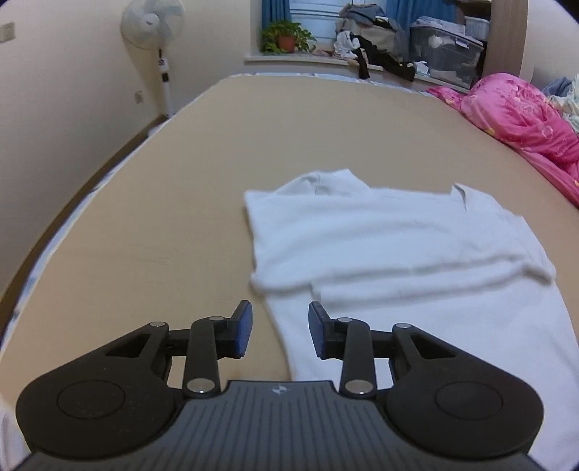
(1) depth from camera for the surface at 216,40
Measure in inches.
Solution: Approximately 59.2 inches.
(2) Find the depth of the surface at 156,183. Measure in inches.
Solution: Somewhere near 17.5 inches.
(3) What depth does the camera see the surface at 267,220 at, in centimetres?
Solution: It's 34.9 centimetres away.
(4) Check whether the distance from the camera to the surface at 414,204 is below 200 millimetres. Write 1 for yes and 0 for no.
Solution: 0
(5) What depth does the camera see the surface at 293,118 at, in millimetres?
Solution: The depth is 695 millimetres.
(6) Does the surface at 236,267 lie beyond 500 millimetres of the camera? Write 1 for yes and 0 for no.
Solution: 0
